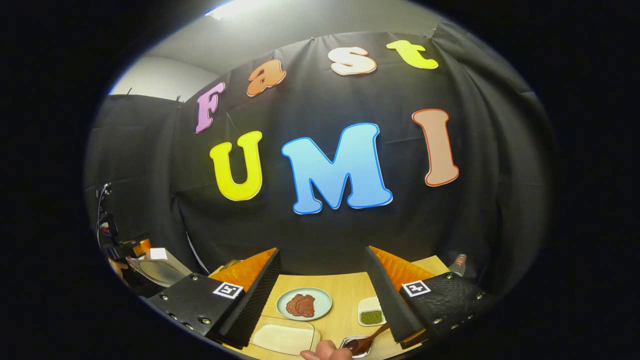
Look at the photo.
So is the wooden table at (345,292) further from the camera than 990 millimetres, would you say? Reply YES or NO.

NO

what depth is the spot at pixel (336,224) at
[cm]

Maybe 53.6 centimetres.

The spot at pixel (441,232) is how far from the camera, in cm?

Depth: 46.3 centimetres.

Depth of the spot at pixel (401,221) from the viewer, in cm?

About 48.5 centimetres from the camera.

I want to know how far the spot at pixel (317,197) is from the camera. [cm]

54.0 centimetres or so.

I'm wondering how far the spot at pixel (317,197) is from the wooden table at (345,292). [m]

roughly 0.420 metres

